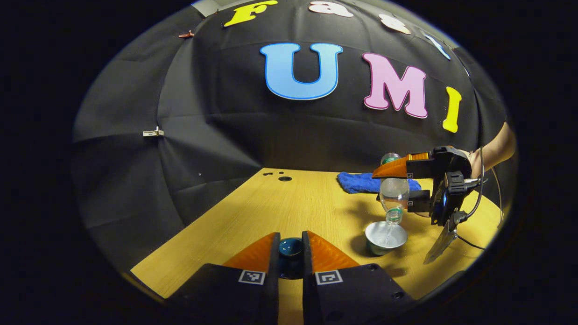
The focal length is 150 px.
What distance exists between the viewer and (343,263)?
0.07 m

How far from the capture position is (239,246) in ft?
0.71

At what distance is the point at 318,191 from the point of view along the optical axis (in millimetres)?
490

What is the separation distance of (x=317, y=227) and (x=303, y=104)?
0.49 meters

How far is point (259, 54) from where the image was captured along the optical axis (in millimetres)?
454

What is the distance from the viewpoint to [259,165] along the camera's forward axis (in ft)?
2.36

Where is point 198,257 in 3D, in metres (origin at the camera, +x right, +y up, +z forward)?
(-0.153, -0.179, 0.167)

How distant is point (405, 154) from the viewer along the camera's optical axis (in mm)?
556

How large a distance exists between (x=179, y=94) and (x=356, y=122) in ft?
2.57

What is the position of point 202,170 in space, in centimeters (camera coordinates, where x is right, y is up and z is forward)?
(-41.0, -3.9, 62.8)

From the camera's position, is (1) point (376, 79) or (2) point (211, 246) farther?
(1) point (376, 79)

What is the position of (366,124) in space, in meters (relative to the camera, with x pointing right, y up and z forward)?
(0.316, 0.177, 0.538)

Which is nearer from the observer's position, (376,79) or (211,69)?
(376,79)

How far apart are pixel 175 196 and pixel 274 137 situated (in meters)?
0.55

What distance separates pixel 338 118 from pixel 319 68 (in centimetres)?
24.3

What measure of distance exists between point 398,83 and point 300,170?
2.142 ft

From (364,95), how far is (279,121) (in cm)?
37.1

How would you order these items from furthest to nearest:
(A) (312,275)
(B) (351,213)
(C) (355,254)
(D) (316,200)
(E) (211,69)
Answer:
(E) (211,69), (D) (316,200), (B) (351,213), (C) (355,254), (A) (312,275)

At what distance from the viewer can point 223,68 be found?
0.49 meters

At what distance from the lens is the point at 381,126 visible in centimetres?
52.4

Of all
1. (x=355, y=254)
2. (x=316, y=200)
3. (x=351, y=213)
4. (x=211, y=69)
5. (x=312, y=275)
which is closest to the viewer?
(x=312, y=275)

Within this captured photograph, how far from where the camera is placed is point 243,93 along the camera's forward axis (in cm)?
54.4

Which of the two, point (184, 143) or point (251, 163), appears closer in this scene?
point (184, 143)
